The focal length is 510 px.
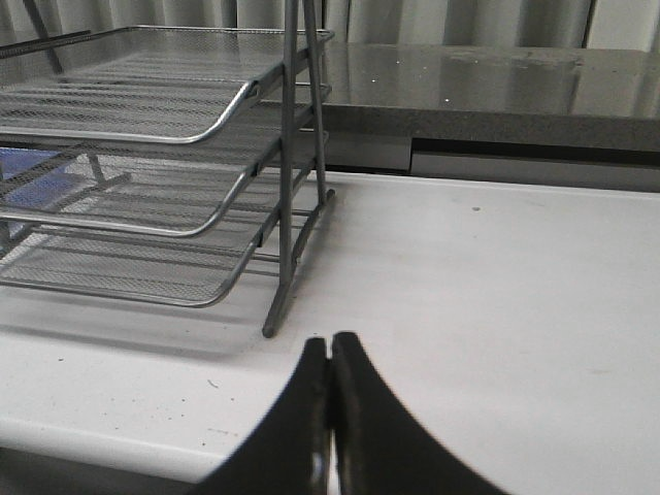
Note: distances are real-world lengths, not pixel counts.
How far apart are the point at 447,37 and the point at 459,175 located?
27.83 inches

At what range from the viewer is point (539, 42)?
1.228 m

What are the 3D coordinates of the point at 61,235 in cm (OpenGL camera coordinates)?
(-27.2, 0.0, -52.4)

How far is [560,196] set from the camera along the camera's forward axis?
638 mm

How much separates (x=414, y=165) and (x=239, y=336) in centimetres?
39.0

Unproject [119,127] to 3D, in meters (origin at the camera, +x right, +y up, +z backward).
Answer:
(-0.143, 0.075, -0.353)

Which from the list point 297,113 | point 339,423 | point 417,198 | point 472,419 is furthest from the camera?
point 417,198

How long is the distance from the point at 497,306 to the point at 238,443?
244 millimetres

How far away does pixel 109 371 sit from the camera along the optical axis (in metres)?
0.366

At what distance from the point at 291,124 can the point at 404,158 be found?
12.33 inches

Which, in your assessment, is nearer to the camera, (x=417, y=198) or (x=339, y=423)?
(x=339, y=423)

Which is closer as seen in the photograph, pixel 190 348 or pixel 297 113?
pixel 190 348

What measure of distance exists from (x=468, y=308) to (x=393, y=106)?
322 millimetres

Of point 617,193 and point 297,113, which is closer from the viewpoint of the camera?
point 297,113

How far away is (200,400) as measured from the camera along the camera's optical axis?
0.342 metres

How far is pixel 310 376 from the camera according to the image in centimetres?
9.2

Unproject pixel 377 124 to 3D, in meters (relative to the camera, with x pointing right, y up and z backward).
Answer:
(0.067, 0.146, -0.666)

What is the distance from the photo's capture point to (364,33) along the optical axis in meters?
1.287

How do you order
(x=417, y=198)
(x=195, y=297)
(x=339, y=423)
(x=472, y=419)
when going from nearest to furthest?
(x=339, y=423), (x=472, y=419), (x=195, y=297), (x=417, y=198)

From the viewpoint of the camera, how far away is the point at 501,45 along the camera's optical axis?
1.242 metres

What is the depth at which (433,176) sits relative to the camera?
2.279ft

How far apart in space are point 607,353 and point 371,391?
1.208ft

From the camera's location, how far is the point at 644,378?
1.188ft
